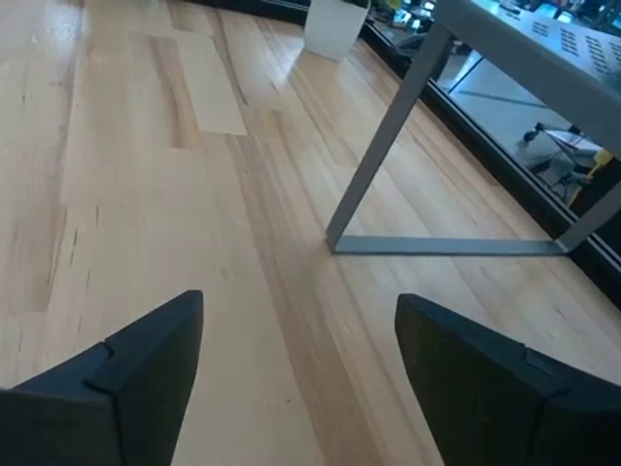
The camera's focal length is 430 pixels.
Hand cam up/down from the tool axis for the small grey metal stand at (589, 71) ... up
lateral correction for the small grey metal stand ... right
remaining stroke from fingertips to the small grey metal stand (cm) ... 4.1
